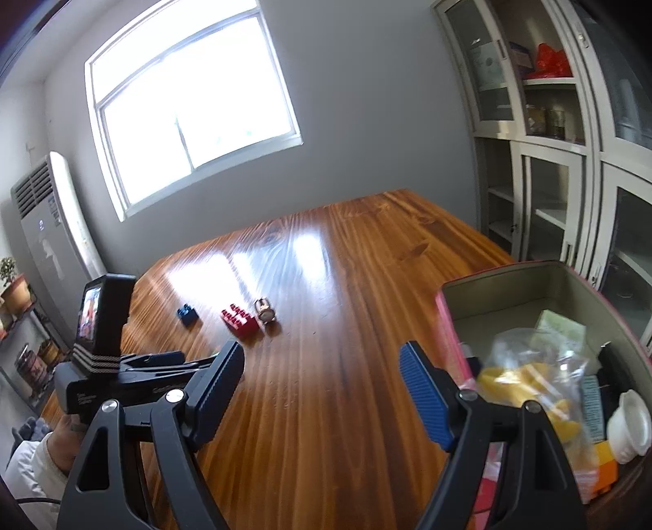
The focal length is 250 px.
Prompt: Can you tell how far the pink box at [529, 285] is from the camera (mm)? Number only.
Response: 216

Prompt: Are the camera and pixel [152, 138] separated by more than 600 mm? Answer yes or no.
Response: yes

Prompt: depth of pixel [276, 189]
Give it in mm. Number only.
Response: 1283

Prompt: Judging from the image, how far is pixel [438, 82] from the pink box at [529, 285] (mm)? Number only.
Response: 1379

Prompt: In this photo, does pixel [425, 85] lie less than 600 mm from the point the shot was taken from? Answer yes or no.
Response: no

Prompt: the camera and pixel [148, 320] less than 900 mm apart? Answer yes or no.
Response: yes

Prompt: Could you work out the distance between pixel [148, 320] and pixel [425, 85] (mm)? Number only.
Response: 1567

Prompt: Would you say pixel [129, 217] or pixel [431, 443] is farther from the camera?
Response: pixel [129, 217]

